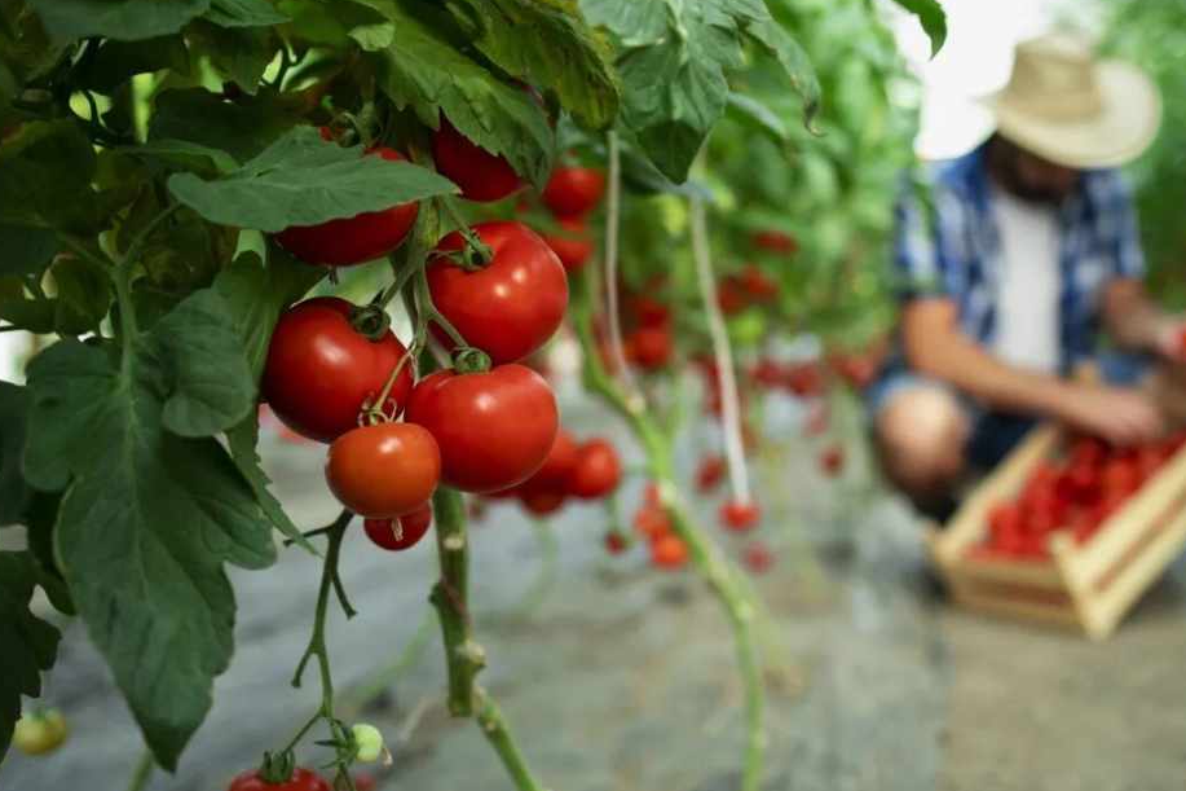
Euclidean distance the straw hat at (1076,105) to the green leaf at (149,510) ... 206.3 cm
the wooden crate at (1107,552) camera depth ... 195.2 cm
pixel (189,490) range from camera ... 67.6 cm
